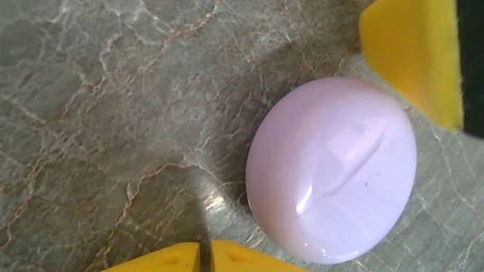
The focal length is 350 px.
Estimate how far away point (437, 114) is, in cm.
7.1
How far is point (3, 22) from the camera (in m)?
0.07
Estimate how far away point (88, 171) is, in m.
0.08
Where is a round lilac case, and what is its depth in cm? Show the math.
Pixel: (330, 166)
Edge pixels: (280, 245), (383, 91)
Apparent size = √((383 − 280)² + (245 − 91)²) = 185 px
Real size ≈ 4.6 cm
Distance from the camera = focal length × real size ÷ apparent size = 350 × 4.6 ÷ 185 = 8.7 cm
